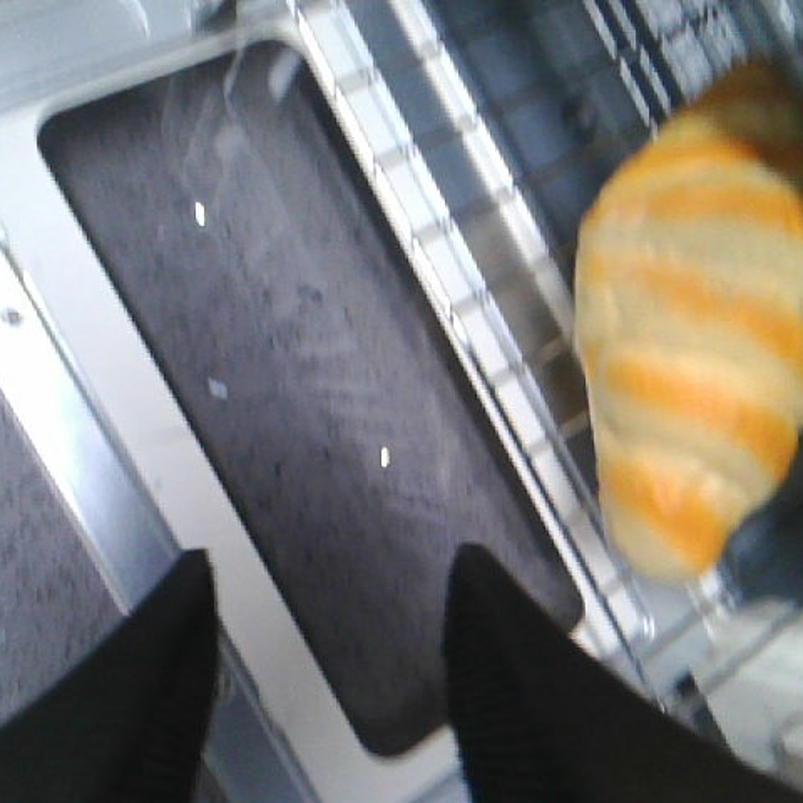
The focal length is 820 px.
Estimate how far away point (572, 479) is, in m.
0.272
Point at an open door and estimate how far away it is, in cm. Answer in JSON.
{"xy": [291, 367], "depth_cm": 28.0}
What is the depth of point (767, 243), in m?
0.196
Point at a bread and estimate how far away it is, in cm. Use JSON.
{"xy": [703, 335], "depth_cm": 20.4}
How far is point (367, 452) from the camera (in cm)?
28.7
